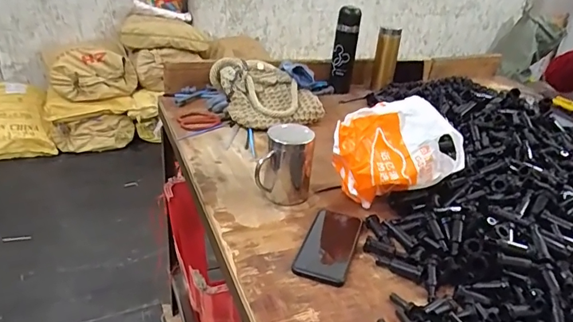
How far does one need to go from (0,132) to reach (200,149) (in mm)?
1655

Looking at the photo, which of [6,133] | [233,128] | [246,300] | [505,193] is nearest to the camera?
[246,300]

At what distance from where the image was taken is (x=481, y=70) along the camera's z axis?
4.683ft

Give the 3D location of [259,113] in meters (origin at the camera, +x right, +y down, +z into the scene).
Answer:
(-0.059, -0.106, 0.995)

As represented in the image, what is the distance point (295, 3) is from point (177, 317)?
1862 mm

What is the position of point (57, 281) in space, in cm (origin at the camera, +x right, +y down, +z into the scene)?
(-76.8, 40.3, 150.1)

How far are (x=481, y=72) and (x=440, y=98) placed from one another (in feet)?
1.453

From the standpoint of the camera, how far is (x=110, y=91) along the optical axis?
7.080 feet

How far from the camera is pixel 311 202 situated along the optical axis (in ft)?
2.507

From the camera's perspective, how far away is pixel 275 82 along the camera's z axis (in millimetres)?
1101

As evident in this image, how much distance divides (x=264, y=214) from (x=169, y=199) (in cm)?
46.1

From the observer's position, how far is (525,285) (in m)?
0.588

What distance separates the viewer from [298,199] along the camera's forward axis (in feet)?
2.500

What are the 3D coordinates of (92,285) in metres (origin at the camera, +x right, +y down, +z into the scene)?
(-0.647, 0.415, 1.493)

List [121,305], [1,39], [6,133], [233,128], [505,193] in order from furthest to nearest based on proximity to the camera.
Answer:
[1,39]
[6,133]
[121,305]
[233,128]
[505,193]

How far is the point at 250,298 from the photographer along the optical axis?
563 millimetres

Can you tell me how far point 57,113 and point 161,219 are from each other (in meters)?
0.871

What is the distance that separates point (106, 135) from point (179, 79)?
4.237ft

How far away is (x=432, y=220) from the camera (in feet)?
2.237

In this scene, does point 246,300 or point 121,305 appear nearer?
point 246,300

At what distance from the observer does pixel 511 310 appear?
0.526 m

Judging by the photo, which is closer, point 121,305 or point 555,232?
point 555,232

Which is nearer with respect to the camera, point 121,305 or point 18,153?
point 121,305
